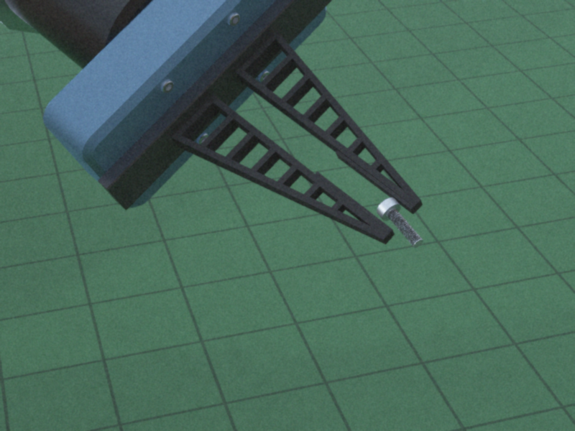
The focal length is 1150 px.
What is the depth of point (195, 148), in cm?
40.8
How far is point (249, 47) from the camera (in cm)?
41.5
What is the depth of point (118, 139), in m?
0.402
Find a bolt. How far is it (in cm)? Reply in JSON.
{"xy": [392, 213], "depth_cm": 37.9}
